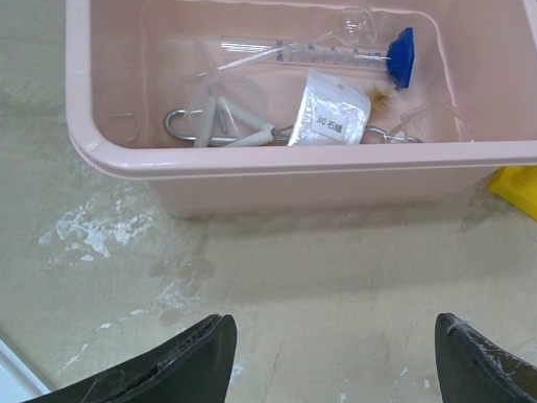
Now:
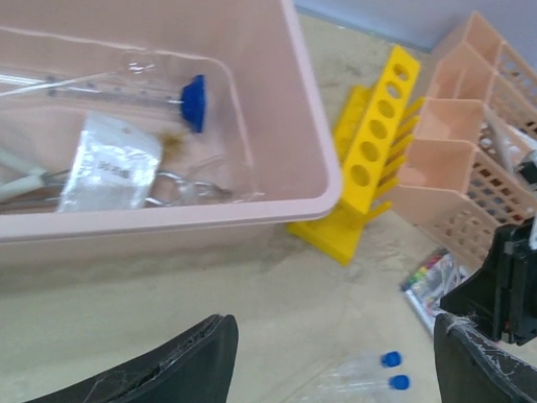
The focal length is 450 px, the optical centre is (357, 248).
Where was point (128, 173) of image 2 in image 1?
[341, 128]
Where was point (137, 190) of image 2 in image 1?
[348, 144]
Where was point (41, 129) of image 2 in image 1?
[270, 91]
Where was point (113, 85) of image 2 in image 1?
[329, 45]
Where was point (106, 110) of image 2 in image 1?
[323, 70]
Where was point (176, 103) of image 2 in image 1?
[384, 60]
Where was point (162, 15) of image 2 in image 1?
out of view
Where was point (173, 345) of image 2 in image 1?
on the gripper
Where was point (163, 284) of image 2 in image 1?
[368, 236]
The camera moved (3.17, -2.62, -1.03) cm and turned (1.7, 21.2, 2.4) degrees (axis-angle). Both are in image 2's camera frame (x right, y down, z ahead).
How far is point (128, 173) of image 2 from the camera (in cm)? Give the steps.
Match in image 1: (341, 128)
Lens distortion: small
Without the rotation = (341, 128) rotated by (-1.7, -21.2, -2.4) degrees = (159, 137)
Parallax in y = 137 - 173 = -36 px
Pixels from centre = 137 - 248 = -111 px
Depth = (focal length · move down - pixels from centre · move ahead) / parallax = (450 · (-2.62) - (-111) · (-1.03)) / (-36) = (-1179 - 114.33) / (-36) = -1293.33 / (-36) = 35.9 cm
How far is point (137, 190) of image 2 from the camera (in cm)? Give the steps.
Match in image 1: (348, 144)
Lens distortion: small
Without the rotation = (348, 144) rotated by (-1.7, -21.2, -2.4) degrees = (168, 154)
Parallax in y = 154 - 190 = -36 px
Pixels from centre = 154 - 248 = -94 px
Depth = (focal length · move down - pixels from centre · move ahead) / parallax = (450 · (-2.62) - (-94) · (-1.03)) / (-36) = (-1179 - 96.82) / (-36) = -1275.82 / (-36) = 35.4 cm
